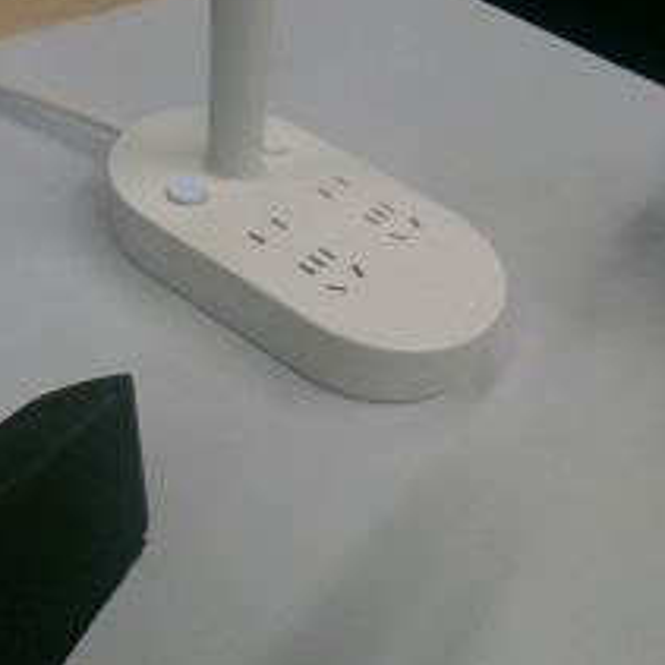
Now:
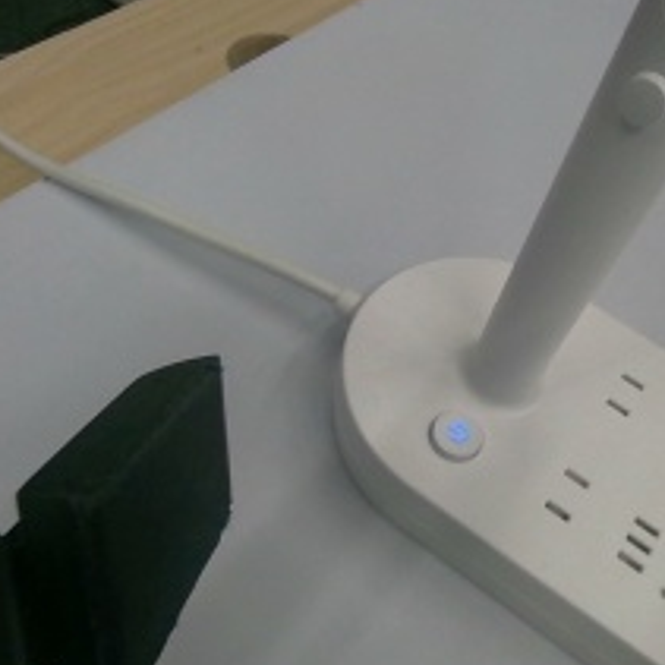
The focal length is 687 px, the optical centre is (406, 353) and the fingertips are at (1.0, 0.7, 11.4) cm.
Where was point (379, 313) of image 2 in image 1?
[142, 129]
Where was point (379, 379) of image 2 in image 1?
[135, 161]
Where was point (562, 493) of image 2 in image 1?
[264, 230]
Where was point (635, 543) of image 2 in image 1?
[314, 260]
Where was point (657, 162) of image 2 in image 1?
out of view
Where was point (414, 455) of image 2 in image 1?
[153, 200]
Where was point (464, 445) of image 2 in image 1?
[191, 196]
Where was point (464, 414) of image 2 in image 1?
[197, 181]
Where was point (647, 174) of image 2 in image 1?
out of view
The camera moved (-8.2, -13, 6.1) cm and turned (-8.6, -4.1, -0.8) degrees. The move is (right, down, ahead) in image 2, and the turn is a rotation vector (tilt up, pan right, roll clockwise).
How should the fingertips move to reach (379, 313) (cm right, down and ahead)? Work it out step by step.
In image 1: (142, 129)
Lens distortion: small
With the camera's turn undone = (142, 129) rotated by (8.6, 4.1, 0.8) degrees = (186, 12)
Parallax in y = 12 - 313 = -301 px
Pixels from centre = 12 - 353 = -341 px
Depth = (focal length × move down - pixels from centre × move ahead) / parallax = (687 × (-13) - (-341) × 6.1) / (-301) = (-8931 - (-2080.1)) / (-301) = -6850.9 / (-301) = 22.8 cm
Right of the camera = (x - centre x) × depth / focal length = (379 - 406) × 22.8 / 687 = -0.9 cm
Down from the camera = (y - centre y) × depth / focal length = (313 - 353) × 22.8 / 687 = -1.3 cm
Offset = (right, down, depth) - fingertips = (-0.9, -1.3, 22.8) - (1.0, 0.7, 11.4) = (-1.9, -2.0, 11.4) cm
Between the fingers? no
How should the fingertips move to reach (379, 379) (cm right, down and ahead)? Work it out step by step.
In image 1: (135, 161)
Lens distortion: small
With the camera's turn undone = (135, 161) rotated by (8.6, 4.1, 0.8) degrees = (181, 47)
Parallax in y = 47 - 379 = -332 px
Pixels from centre = 47 - 353 = -306 px
Depth = (focal length × move down - pixels from centre × move ahead) / parallax = (687 × (-13) - (-306) × 6.1) / (-332) = (-8931 - (-1866.6)) / (-332) = -7064.4 / (-332) = 21.3 cm
Right of the camera = (x - centre x) × depth / focal length = (379 - 406) × 21.3 / 687 = -0.8 cm
Down from the camera = (y - centre y) × depth / focal length = (379 - 353) × 21.3 / 687 = 0.8 cm
Offset = (right, down, depth) - fingertips = (-0.8, 0.8, 21.3) - (1.0, 0.7, 11.4) = (-1.8, 0.1, 9.9) cm
Between the fingers? no
